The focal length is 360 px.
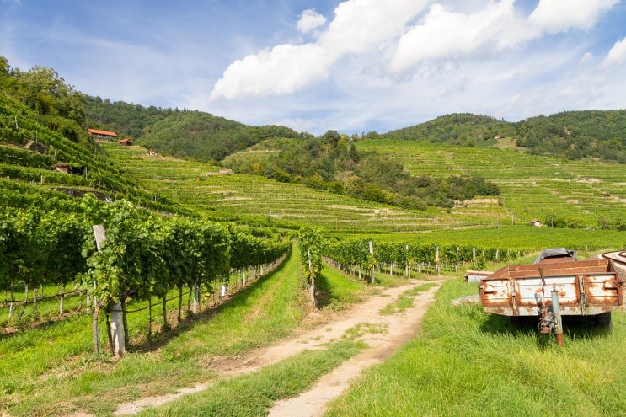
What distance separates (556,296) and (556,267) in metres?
2.83

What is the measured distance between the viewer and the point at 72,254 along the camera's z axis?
40.3 ft

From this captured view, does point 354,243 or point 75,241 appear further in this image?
point 354,243

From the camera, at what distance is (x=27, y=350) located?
8109 millimetres

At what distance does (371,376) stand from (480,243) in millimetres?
47689

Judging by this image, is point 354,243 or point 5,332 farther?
point 354,243

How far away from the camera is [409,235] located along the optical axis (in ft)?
208

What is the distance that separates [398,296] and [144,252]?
44.7 feet

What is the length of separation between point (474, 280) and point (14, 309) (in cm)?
1780

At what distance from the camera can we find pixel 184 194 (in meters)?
75.4

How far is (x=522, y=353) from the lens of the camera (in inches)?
239

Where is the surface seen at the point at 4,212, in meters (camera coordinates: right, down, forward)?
(-9.28, 0.13, 10.84)

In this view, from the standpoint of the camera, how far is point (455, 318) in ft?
30.6

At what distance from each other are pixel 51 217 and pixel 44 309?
3.14 meters

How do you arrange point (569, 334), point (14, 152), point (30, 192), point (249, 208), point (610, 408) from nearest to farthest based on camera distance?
point (610, 408), point (569, 334), point (30, 192), point (14, 152), point (249, 208)

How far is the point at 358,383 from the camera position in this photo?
5.85 meters

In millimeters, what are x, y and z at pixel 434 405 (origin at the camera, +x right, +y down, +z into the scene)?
(1612, 2619, 4789)

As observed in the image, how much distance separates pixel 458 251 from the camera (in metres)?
36.8

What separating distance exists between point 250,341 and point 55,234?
7.50m

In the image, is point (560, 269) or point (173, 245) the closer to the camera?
point (560, 269)

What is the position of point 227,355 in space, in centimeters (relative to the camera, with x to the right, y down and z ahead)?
(-209, 357, 877)

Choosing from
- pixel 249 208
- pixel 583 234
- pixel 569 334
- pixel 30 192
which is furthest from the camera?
pixel 249 208

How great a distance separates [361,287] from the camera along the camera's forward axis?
21766 mm
